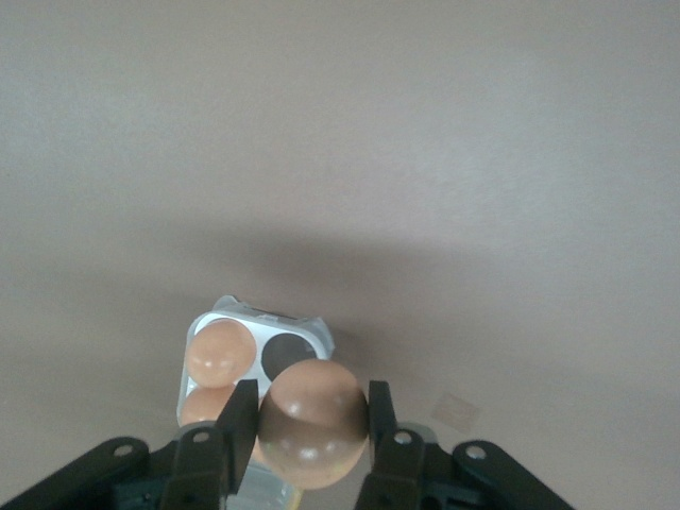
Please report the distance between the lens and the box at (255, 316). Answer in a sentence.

Relative to the camera, the box at (255, 316) sits at a depth of 29.4 centimeters.

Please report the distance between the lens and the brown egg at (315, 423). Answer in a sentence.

Relative to the camera, the brown egg at (315, 423) sits at a depth of 14.3 centimeters.

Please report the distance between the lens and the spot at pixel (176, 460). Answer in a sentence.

Relative to the camera, the spot at pixel (176, 460) sits at a depth of 10.7 centimeters.

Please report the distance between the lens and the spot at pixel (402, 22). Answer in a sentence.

Relative to the camera, the spot at pixel (402, 22) sits at a depth of 28.2 centimeters.

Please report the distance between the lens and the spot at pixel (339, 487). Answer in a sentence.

Relative to the camera, the spot at pixel (339, 487) sits at a depth of 32.2 centimeters.

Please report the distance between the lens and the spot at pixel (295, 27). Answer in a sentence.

Relative to the camera, the spot at pixel (295, 27) sits at a depth of 29.3 centimeters.

